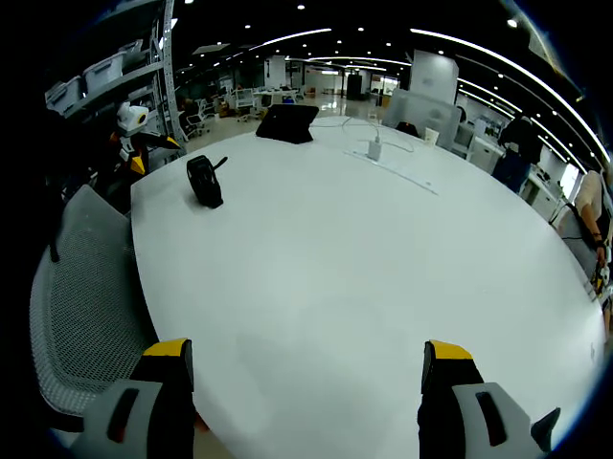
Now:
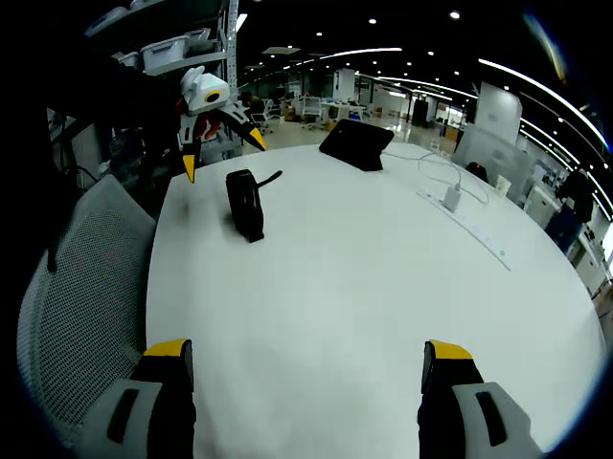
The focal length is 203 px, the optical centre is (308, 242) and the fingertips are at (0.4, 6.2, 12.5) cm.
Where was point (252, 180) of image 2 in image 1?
[208, 162]
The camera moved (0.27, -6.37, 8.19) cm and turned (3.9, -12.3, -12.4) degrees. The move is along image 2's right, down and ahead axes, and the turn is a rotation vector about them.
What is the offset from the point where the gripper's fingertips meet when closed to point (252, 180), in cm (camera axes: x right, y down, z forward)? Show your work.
In image 1: (208, 162)
Lens distortion: too large to triangulate
Depth by eye ≈ 28.4 cm
Right of the camera ≈ -8.3 cm
Down from the camera ≈ -9.3 cm
From the fingertips = (right, down, depth) − fingertips = (-8.3, -9.3, 28.4) − (0.4, 6.2, 12.5) = (-8.7, -15.5, 15.9) cm
If I closed now, would that point be between the fingertips? no
